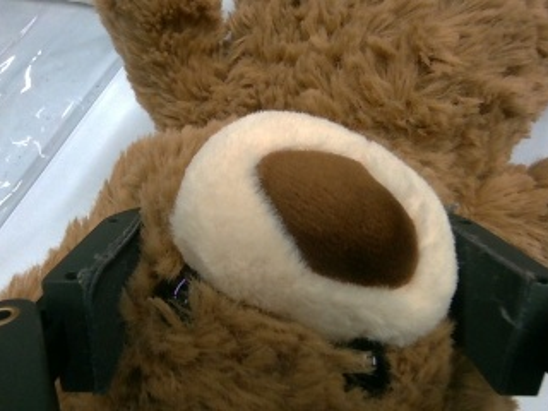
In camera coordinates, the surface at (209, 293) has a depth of 7.8 cm.
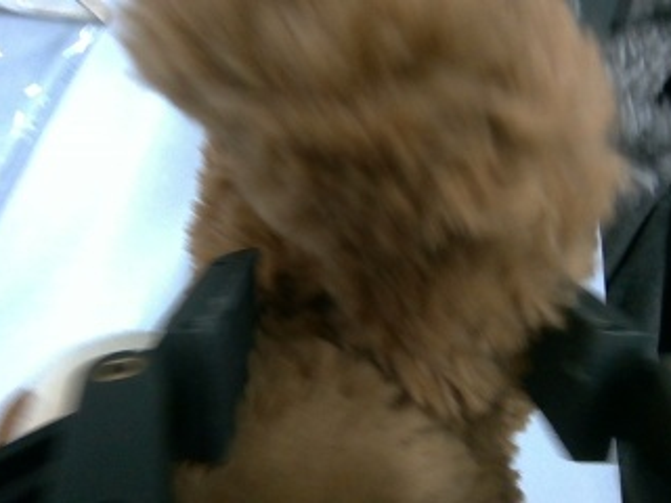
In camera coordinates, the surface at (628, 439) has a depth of 7.2 cm.
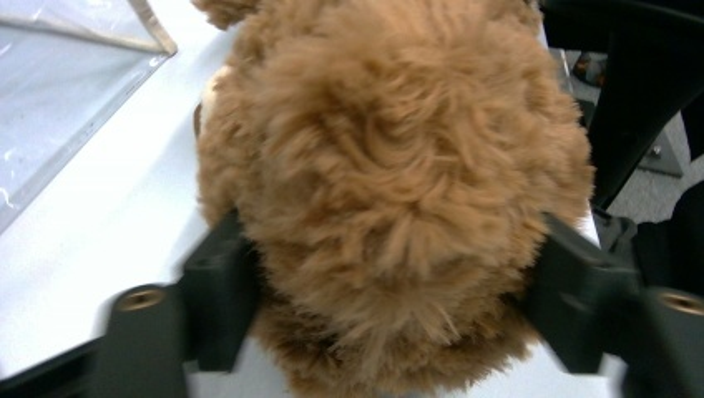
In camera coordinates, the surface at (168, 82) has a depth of 24.7 cm.
